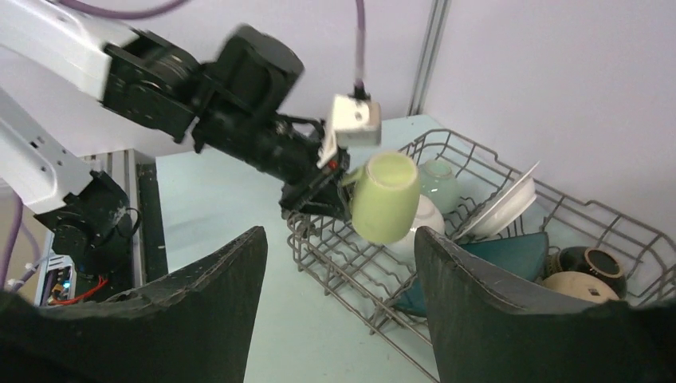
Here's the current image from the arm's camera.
Point <304, 96> is how far from the camera?
Answer: 0.819 m
Compared with point <249, 59>, is point <256, 176> farther from the camera? Yes or no?
Answer: Yes
Depth order question: does point <426, 269> come after point <573, 159> going away from the camera? Yes or no?
Answer: No
Is point <239, 76> set back farther from the camera than point <574, 76>? Yes or no?
Answer: No
